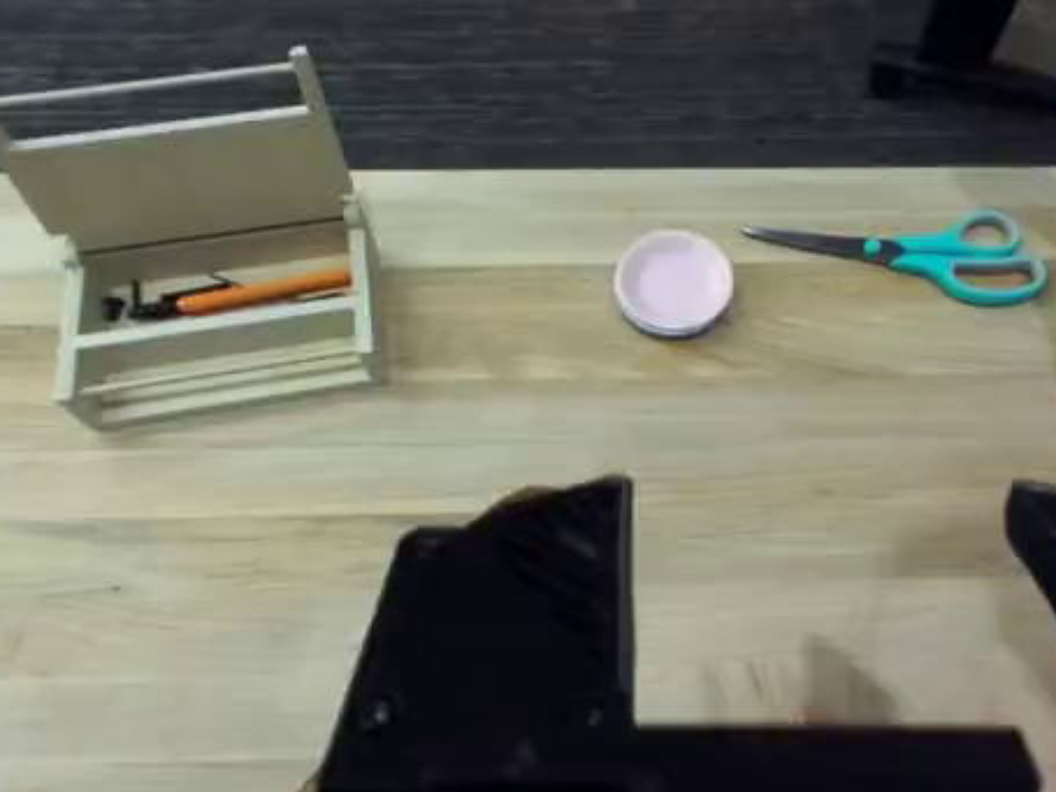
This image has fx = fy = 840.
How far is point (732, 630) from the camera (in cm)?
48.8
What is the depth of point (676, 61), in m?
1.927
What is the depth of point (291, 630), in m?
0.485
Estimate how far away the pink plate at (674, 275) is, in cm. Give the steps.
True size ≈ 8.0 cm
Edges: (613, 283), (732, 283)
Apparent size = 732 - 613 = 119 px
Distance = focal length * true size / apparent size = 840 * 8.0 / 119 = 56.5 cm
